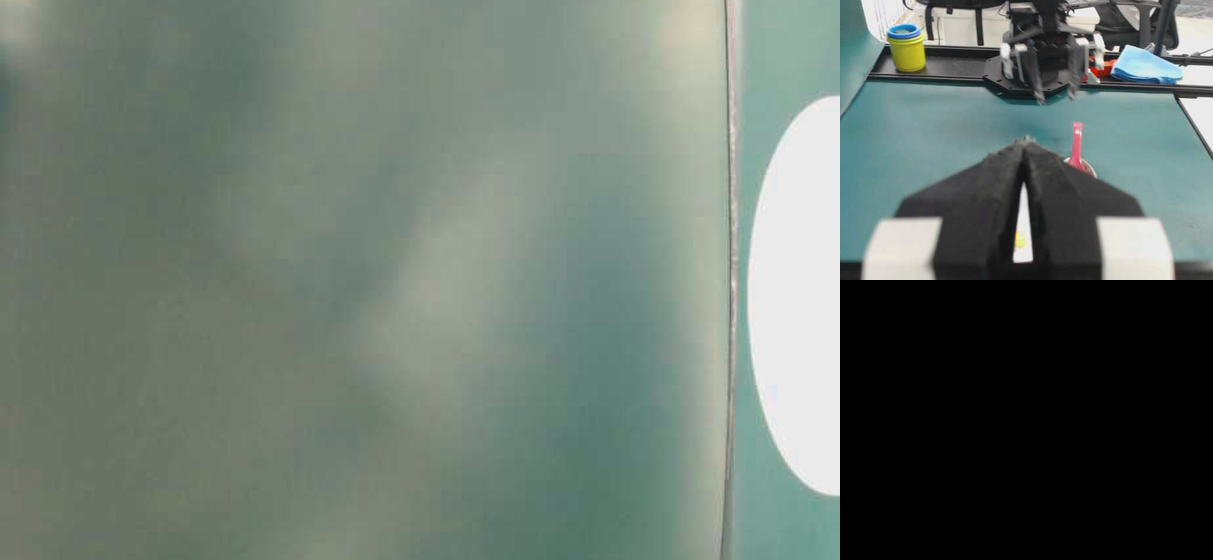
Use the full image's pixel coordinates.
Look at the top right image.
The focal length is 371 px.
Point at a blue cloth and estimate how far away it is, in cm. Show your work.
Location: (1146, 65)
Opposite edges: (1116, 60), (1182, 77)
Size in pixels = sqrt((1182 - 1116)^2 + (77 - 60)^2) = 68 px
Real size: about 15.4 cm
Depth = focal length * real size / size in pixels = 371 * 15.4 / 68 = 84.0 cm
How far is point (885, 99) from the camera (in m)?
0.74
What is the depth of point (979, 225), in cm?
6.3
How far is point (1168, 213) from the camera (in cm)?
51.9
